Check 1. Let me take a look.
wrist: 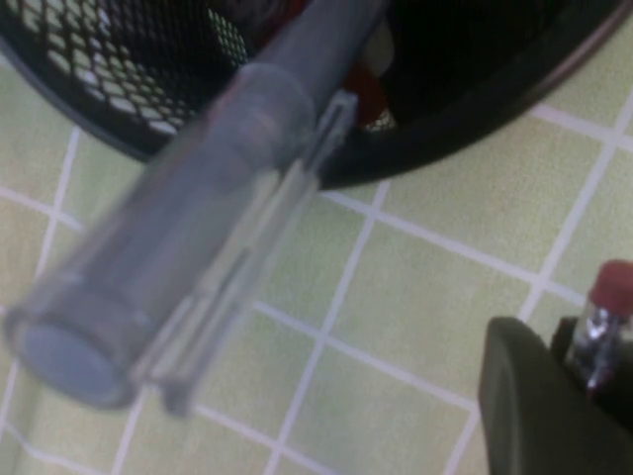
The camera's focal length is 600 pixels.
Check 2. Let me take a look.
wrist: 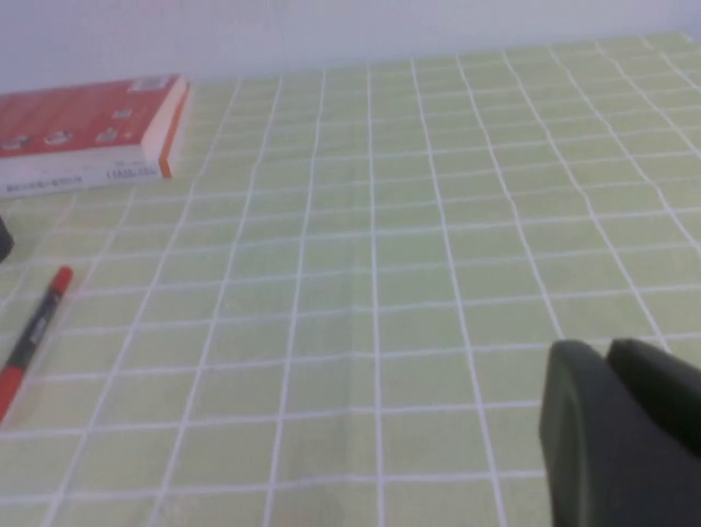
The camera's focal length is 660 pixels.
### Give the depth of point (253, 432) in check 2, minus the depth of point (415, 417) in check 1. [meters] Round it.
0.14

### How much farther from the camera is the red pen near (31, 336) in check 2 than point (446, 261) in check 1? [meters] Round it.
0.21

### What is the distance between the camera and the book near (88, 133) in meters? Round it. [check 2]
0.57

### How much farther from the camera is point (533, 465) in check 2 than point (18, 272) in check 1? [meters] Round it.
0.08

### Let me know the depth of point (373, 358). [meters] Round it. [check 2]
0.35

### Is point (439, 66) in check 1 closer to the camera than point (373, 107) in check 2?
yes

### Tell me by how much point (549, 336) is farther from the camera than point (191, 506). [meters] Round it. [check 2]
0.06

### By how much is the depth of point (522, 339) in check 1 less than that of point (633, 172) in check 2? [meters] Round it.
0.38

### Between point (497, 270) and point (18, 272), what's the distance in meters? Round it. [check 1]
0.16

